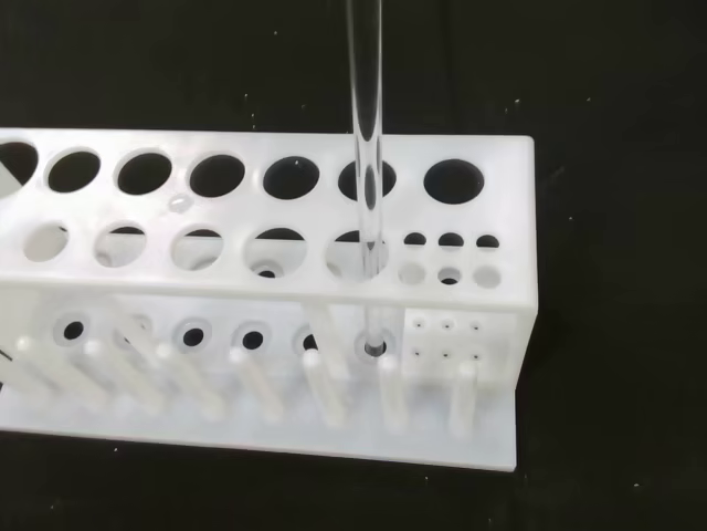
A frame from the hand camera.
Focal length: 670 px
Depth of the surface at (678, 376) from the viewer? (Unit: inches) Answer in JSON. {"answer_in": 11.4}
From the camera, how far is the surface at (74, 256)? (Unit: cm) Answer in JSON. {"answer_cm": 24.1}
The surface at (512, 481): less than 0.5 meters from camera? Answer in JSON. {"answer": true}
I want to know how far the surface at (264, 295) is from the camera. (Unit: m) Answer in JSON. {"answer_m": 0.229}
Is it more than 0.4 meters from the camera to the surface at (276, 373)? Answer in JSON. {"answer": false}
